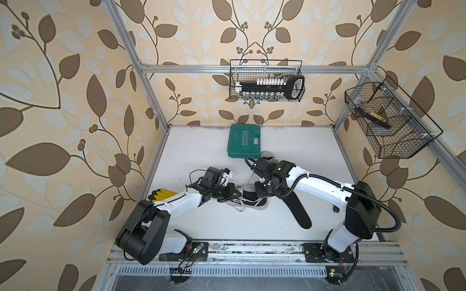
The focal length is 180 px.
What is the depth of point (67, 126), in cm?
56.6
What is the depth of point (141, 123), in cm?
98.4
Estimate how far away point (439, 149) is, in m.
0.59
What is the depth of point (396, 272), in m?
0.71
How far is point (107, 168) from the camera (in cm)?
73.8
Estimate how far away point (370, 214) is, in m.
0.46
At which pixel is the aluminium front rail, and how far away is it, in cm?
(160, 267), 72.4 cm
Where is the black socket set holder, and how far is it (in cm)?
(292, 87), 84.9 cm
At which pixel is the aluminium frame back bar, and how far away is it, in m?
(147, 68), 0.929 m
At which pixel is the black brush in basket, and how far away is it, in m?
(382, 122), 0.766 m
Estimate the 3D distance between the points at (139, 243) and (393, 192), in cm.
101.3
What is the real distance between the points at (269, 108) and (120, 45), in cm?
83.6
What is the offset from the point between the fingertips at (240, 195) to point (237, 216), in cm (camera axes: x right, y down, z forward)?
-1.4, 10.6, 1.3
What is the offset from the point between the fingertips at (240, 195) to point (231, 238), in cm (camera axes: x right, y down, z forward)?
-4.2, 17.8, -5.3
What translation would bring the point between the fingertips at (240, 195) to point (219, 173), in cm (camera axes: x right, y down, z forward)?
-8.8, -12.5, -12.3
